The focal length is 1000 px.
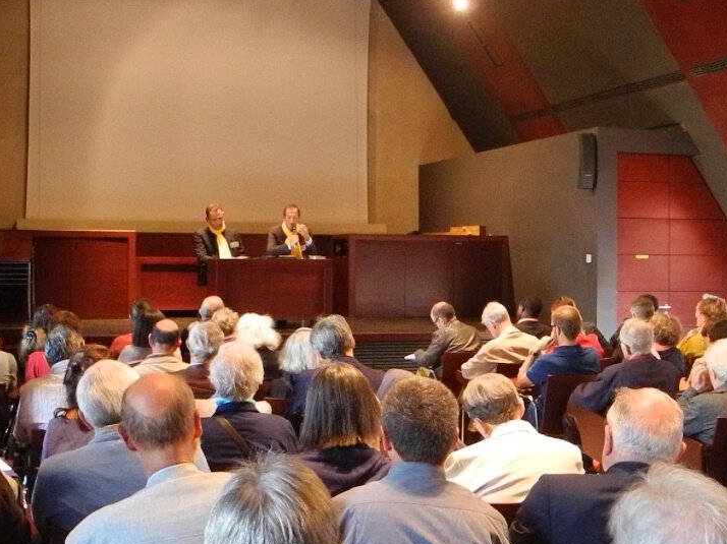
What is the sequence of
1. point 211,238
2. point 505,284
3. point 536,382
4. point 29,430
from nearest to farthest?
1. point 29,430
2. point 536,382
3. point 211,238
4. point 505,284

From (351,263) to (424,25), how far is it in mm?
4019

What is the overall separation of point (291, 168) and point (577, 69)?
4.12m

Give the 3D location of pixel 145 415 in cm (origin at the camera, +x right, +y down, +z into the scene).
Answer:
(-57, 37, 259)

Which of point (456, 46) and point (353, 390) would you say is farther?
point (456, 46)

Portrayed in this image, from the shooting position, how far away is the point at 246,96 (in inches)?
516

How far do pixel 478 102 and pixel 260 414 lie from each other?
10.3m

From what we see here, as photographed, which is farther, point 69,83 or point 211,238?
point 69,83

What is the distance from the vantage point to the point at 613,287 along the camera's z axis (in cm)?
1024

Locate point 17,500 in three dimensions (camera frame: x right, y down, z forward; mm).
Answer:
(-1102, 731, 3160)

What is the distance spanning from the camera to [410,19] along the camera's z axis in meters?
13.3

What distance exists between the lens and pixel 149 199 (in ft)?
41.6

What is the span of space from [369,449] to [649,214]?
7.94m

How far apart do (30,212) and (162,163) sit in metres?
1.77

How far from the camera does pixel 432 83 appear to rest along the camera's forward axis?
46.8ft

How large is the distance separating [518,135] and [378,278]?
136 inches

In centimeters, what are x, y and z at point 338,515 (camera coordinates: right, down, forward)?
(-6, 59, 246)

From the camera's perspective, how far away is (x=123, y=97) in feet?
41.1

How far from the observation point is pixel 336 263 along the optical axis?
35.6ft

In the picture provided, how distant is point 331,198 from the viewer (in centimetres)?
1349

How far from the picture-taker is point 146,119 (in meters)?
12.7

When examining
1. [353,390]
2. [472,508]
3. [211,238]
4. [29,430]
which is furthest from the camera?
[211,238]
